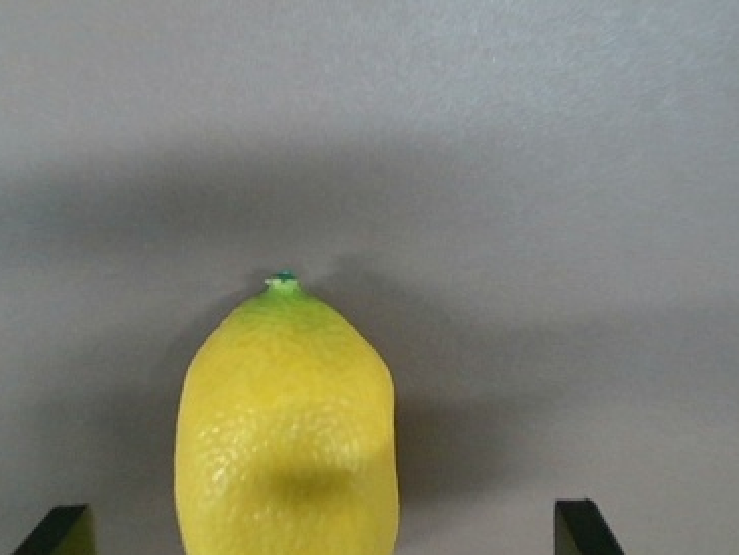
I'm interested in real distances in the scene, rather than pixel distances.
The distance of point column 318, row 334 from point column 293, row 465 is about 3.6 centimetres.
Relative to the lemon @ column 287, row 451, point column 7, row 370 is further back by 5.1 centimetres.
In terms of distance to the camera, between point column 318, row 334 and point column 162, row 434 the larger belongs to point column 162, row 434.
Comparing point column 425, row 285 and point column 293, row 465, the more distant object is point column 425, row 285.
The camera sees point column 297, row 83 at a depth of 22.2 centimetres.
